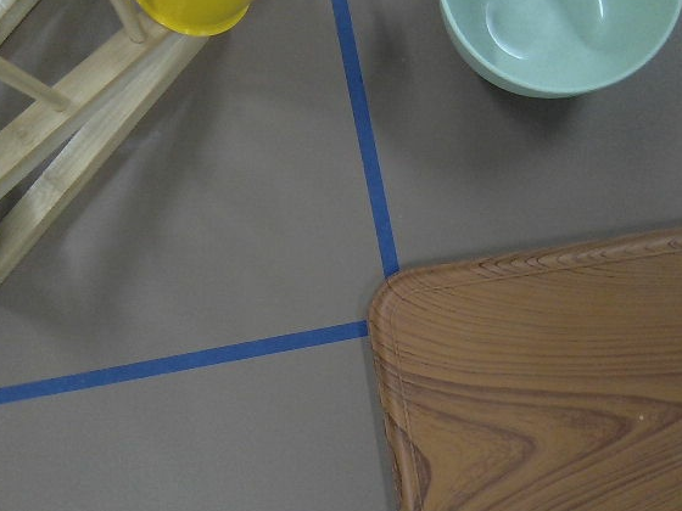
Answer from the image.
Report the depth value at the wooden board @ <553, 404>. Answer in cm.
The depth is 34.3 cm.
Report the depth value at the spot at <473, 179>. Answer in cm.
The depth is 36.1 cm.
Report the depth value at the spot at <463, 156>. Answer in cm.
The depth is 36.2 cm.
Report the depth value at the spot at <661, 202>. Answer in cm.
The depth is 35.8 cm.
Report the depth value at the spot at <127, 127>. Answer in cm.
The depth is 35.3 cm.
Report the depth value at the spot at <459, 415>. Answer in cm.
The depth is 34.3 cm.
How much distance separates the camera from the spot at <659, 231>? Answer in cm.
Its depth is about 35.4 cm.
